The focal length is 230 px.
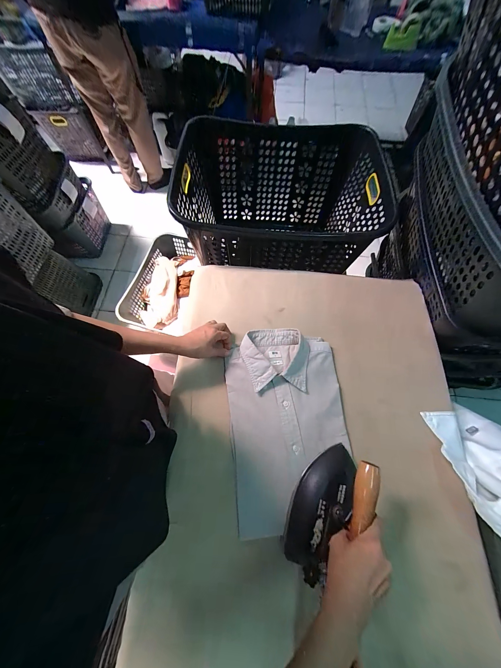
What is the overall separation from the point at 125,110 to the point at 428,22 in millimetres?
1796

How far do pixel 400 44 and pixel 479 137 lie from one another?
1.766m

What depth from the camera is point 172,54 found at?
1.530 m

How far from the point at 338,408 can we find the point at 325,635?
0.295 meters

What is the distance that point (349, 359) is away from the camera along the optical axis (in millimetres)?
512

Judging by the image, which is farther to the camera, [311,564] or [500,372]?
[500,372]

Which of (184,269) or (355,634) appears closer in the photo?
(355,634)

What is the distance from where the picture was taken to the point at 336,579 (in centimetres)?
26.9

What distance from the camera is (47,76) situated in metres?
1.641

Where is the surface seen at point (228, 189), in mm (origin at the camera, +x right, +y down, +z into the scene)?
(-82, -550, 859)

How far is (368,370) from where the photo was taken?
19.87 inches

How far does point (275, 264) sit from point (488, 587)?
0.756m

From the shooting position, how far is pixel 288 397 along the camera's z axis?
0.459 metres

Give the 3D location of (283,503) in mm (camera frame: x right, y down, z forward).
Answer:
(59, 301, 400)

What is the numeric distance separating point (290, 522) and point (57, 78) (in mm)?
2866

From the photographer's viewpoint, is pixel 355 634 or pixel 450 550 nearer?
pixel 355 634

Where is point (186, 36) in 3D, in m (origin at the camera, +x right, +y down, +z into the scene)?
(-0.385, -1.798, 1.360)

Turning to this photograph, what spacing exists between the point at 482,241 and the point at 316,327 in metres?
0.302

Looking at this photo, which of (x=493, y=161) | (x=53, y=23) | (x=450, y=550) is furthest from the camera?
(x=53, y=23)

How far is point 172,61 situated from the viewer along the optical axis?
1558 millimetres

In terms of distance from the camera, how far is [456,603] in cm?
37.2

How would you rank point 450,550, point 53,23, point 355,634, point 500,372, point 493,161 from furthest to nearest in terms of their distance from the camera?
point 53,23 > point 500,372 > point 450,550 > point 493,161 > point 355,634

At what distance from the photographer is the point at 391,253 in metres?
0.801
